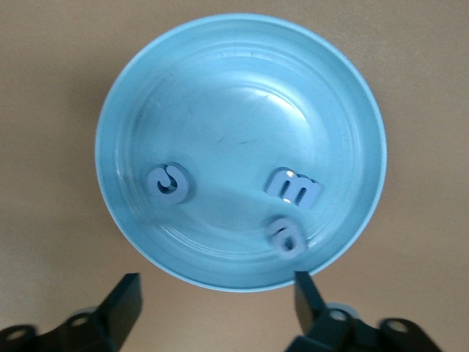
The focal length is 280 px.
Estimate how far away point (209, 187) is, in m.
0.22
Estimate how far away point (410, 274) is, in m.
0.24
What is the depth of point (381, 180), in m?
0.19
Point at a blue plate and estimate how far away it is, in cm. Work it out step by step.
Pixel: (237, 98)
Edge pixels: (95, 152), (385, 152)
Size in the image = 385 − 95 = 290 px
Real size ≈ 19.3 cm
Distance from the camera = focal length × real size / size in the image = 280 × 19.3 / 290 = 18.6 cm
